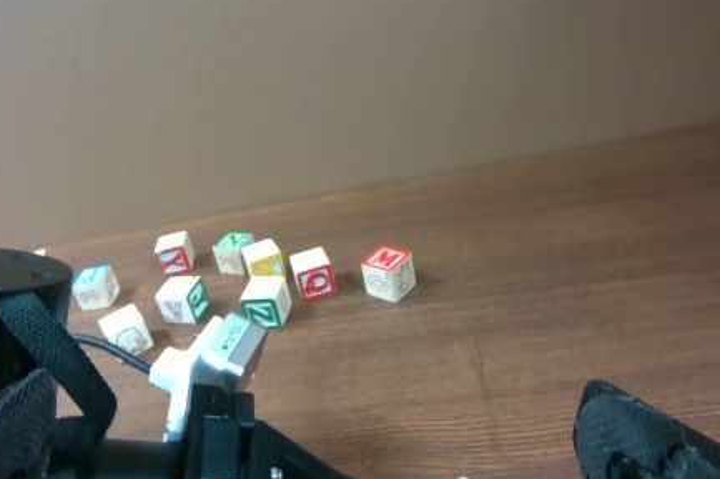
From the wrist camera view, how far is the cat cube near [389, 276] from the fingertips? I need it in cm. Answer in JSON. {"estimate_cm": 33}
